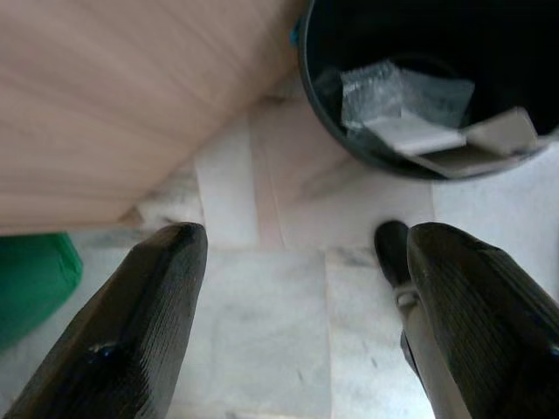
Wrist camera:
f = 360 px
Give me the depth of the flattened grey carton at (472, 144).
roughly 36.3 centimetres
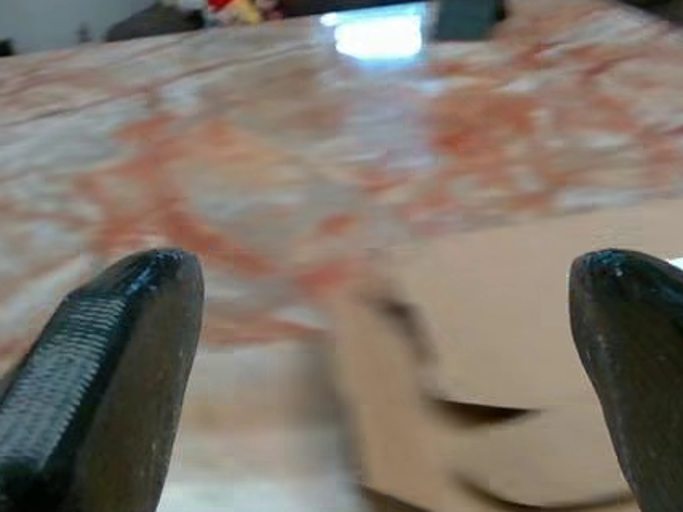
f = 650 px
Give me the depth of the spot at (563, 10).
roughly 76.4 centimetres
